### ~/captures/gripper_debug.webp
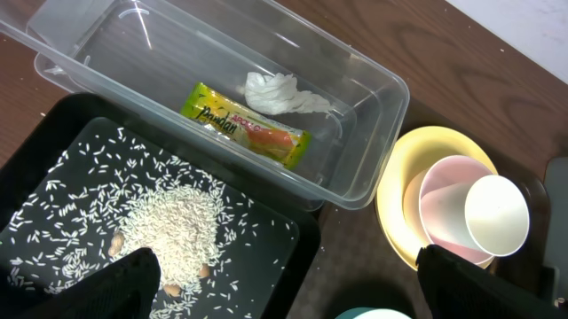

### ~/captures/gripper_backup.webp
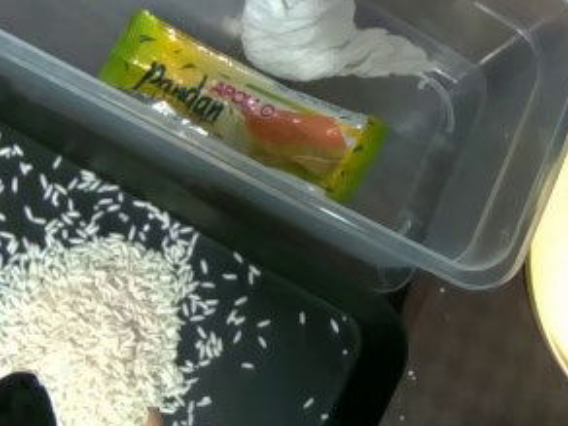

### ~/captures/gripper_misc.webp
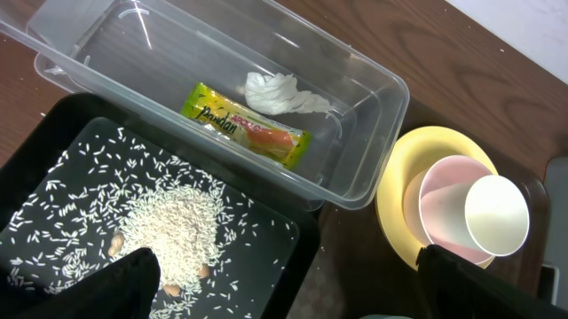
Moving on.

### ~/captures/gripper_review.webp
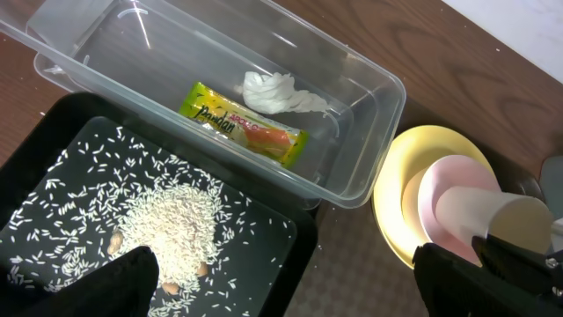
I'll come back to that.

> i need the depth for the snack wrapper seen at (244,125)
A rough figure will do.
approximately 0.31 meters
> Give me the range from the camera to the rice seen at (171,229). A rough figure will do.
approximately 0.29 meters
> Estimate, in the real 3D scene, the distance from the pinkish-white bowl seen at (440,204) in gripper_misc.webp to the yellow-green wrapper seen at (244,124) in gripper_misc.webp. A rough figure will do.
approximately 0.22 meters
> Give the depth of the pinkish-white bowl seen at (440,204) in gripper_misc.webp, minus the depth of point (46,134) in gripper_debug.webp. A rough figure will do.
0.04 meters
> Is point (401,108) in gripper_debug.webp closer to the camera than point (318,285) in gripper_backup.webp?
yes
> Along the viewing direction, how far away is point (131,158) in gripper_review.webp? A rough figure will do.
approximately 0.29 meters
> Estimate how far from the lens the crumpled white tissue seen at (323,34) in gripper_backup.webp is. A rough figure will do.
approximately 0.30 meters
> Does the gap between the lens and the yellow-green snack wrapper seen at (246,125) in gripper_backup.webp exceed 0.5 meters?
no
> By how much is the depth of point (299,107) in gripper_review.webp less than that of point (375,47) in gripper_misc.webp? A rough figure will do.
0.07 meters
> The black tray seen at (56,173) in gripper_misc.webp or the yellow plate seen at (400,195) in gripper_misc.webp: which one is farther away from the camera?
the yellow plate
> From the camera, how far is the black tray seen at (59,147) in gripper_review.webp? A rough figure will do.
approximately 0.27 meters
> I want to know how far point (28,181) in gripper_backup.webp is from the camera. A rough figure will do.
approximately 0.30 meters
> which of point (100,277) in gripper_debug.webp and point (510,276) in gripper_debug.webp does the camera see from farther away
point (510,276) in gripper_debug.webp
